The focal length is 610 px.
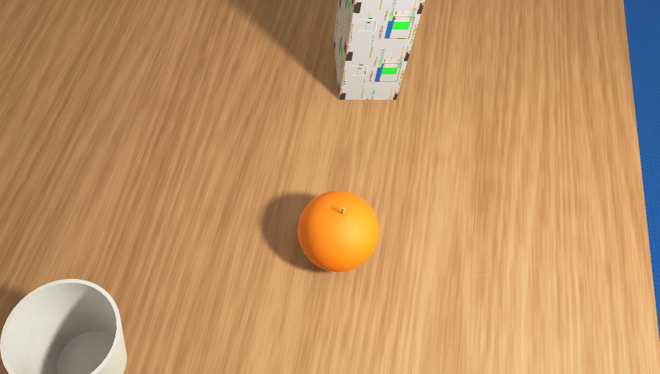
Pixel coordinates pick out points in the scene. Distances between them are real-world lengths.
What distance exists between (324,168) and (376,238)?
121 mm

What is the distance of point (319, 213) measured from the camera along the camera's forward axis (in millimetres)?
537

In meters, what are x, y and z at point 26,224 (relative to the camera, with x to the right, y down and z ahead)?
(-0.289, 0.035, 0.578)

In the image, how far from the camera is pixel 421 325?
22.11 inches

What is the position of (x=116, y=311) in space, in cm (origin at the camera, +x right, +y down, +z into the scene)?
(-16.1, 9.3, 45.6)

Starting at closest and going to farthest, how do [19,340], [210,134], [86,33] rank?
[19,340], [210,134], [86,33]

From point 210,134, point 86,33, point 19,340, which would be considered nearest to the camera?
point 19,340

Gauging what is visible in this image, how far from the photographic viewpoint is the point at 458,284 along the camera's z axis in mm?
586

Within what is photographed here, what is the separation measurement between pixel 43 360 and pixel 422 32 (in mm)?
546

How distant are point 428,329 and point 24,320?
33.9cm

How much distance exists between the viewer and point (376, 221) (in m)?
0.55

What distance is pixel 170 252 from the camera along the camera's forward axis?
0.58 metres

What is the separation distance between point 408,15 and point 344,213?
20.3 cm

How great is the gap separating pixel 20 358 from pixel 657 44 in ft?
5.75

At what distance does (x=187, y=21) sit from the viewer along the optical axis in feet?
2.38

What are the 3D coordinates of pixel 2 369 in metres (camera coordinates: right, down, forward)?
(-0.276, 0.154, 0.510)

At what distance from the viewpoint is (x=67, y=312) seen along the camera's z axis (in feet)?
1.62

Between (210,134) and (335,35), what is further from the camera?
(335,35)

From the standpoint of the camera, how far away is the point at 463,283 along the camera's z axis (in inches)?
23.10

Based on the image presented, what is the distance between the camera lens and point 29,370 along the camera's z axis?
18.08 inches

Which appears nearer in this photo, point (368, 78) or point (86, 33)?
point (368, 78)

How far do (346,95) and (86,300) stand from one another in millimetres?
348

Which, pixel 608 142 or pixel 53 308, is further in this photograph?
pixel 608 142
